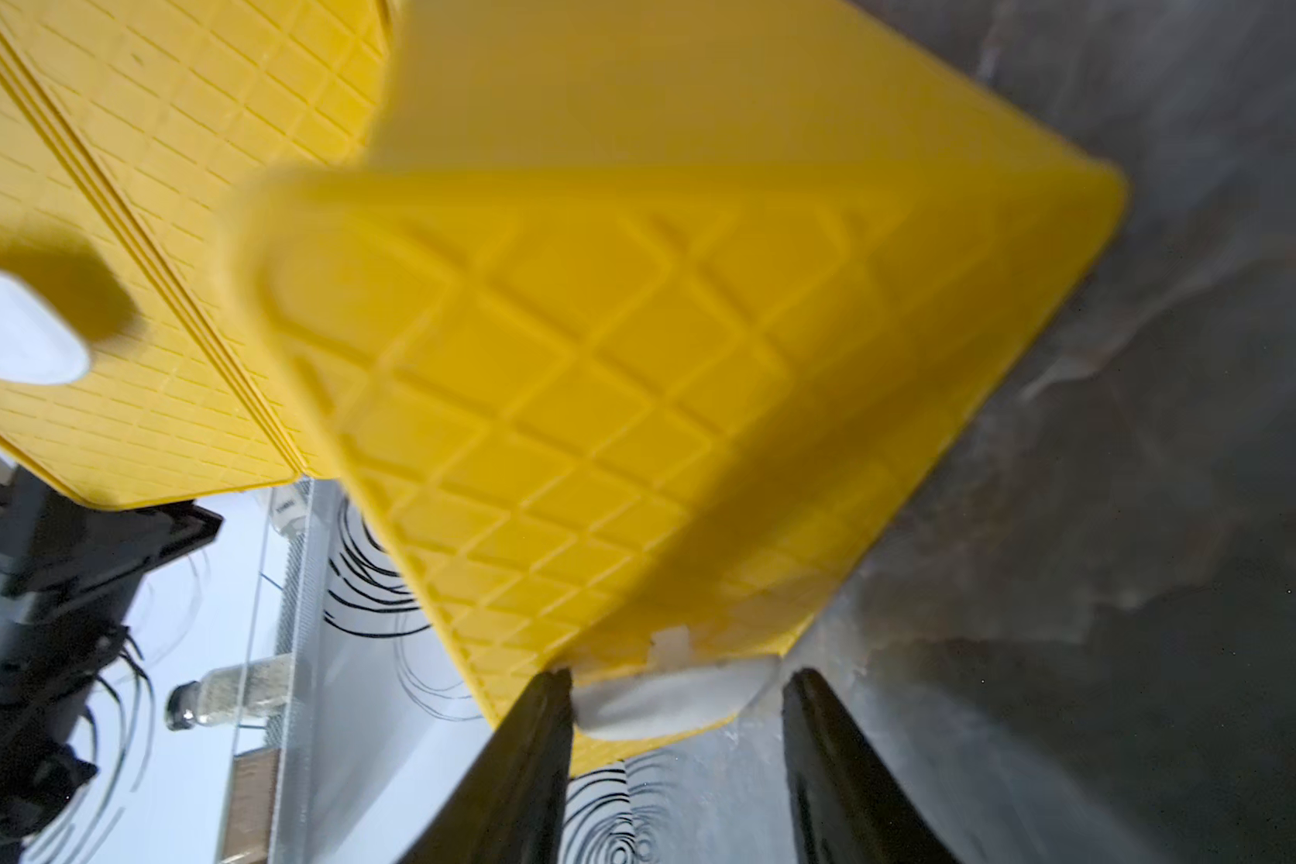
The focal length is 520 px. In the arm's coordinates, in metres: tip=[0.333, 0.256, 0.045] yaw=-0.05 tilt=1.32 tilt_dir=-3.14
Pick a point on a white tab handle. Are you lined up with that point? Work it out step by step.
White tab handle: at (653, 709)
Where the gripper would land if lowered vertically: (678, 695)
Offset right in the picture ≈ -0.001 m
Offset up in the picture ≈ -0.004 m
Picture right, in the arm's axes = (cos(yaw), sin(yaw)) = (cos(-0.05), sin(-0.05)) = (0.999, -0.050)
Picture up, in the arm's axes = (-sin(yaw), cos(yaw)) = (0.050, 0.999)
Move = offset right × picture right + offset up × picture up = -0.001 × (0.999, -0.050) + (-0.004) × (0.050, 0.999) = (-0.001, -0.004) m
Target = tip + move = (0.333, 0.256) + (-0.001, -0.004) = (0.332, 0.252) m
Distance to move = √((-0.001)² + (-0.004)²) = 0.004 m
Lined up (within 0.02 m)? 0.004 < 0.02, so yes
